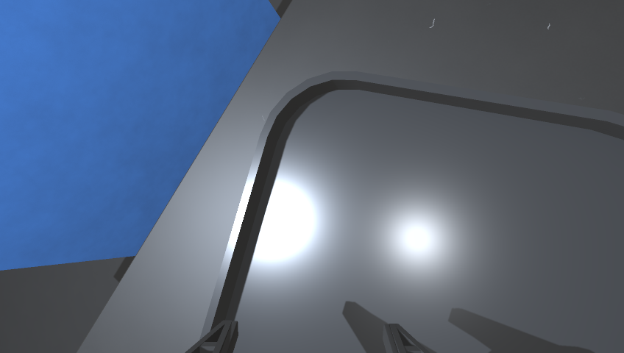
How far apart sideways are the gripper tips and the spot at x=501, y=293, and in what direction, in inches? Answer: 3.7 in to the right.
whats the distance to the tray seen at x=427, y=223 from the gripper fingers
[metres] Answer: Looks like 0.087 m.
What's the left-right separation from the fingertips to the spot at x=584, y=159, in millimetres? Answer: Looks like 133 mm to the right.
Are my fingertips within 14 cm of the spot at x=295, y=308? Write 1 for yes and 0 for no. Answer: 1
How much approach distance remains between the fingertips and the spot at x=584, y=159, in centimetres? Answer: 4.8 cm more.
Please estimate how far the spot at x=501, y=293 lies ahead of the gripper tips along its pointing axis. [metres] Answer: About 0.035 m.
